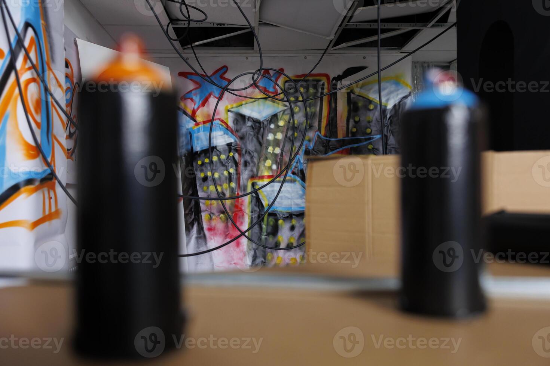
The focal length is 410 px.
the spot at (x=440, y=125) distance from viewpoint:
27.4 cm
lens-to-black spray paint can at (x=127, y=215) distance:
24.2 cm
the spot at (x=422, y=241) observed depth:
27.8 cm
